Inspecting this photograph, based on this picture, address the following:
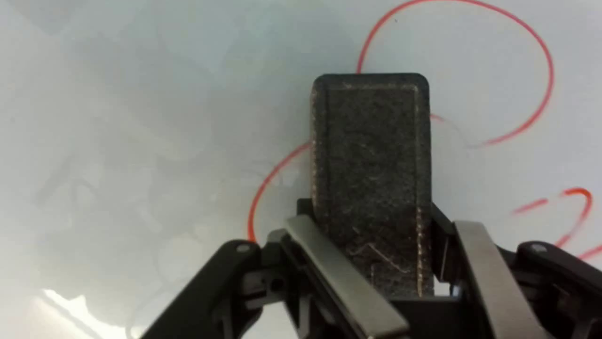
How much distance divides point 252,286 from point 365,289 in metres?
0.041

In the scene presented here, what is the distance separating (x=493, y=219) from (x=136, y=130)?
20.2 centimetres

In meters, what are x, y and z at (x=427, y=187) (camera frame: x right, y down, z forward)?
(0.050, 0.007, 0.140)

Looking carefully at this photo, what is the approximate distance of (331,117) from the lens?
0.139 meters

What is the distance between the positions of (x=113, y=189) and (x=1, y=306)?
7.9 centimetres

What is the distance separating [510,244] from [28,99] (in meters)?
0.273

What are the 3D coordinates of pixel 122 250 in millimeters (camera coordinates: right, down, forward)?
(-94, 41, 181)

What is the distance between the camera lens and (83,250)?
7.08 inches

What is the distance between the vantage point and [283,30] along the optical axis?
0.637 feet

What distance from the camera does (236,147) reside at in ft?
0.617

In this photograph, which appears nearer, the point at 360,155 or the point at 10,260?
the point at 360,155

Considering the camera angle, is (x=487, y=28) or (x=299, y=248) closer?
(x=299, y=248)

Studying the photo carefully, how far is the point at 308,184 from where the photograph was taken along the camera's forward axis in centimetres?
18.9

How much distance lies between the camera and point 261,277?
11.2cm

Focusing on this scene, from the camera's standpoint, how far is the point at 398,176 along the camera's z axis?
0.456 feet

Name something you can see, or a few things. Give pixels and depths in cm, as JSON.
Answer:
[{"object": "whiteboard eraser", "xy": [371, 155], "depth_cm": 13.9}]

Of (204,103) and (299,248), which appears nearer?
(299,248)

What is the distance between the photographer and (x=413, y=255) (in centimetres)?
13.7
